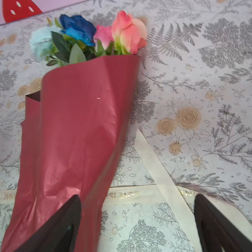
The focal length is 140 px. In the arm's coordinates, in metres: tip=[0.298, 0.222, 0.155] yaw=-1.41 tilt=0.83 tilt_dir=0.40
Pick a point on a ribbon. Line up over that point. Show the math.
Ribbon: pixel (126, 194)
Spot straight below the gripper: (158, 187)
Offset right in the picture ≈ -0.054 m
Offset up in the picture ≈ -0.012 m
Picture right, in the arm's axes = (cos(yaw), sin(yaw)) = (cos(-1.41), sin(-1.41)) = (0.160, -0.987)
Picture up, in the arm's axes = (-sin(yaw), cos(yaw)) = (0.987, 0.160)
Move = offset right * picture right + offset up * picture up = -0.054 * (0.160, -0.987) + (-0.012) * (0.987, 0.160) = (-0.020, 0.051) m
Goal = tip + move = (0.298, 0.222) + (-0.020, 0.051) = (0.278, 0.273) m
Length of the move = sqrt((-0.020)^2 + 0.051^2) = 0.055 m
Lined up to begin with (within 0.02 m)? 0.055 >= 0.02, so no
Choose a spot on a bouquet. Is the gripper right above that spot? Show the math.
Bouquet: pixel (73, 135)
Spot straight below the gripper: (158, 187)
Offset right in the picture ≈ -0.097 m
Offset up in the picture ≈ 0.062 m
Picture right, in the arm's axes = (cos(yaw), sin(yaw)) = (cos(-1.41), sin(-1.41)) = (0.160, -0.987)
Picture up, in the arm's axes = (-sin(yaw), cos(yaw)) = (0.987, 0.160)
Move = offset right * picture right + offset up * picture up = -0.097 * (0.160, -0.987) + 0.062 * (0.987, 0.160) = (0.046, 0.106) m
Goal = tip + move = (0.298, 0.222) + (0.046, 0.106) = (0.344, 0.328) m
Length of the move = sqrt(0.046^2 + 0.106^2) = 0.116 m
Lined up (within 0.02 m)? 0.116 >= 0.02, so no
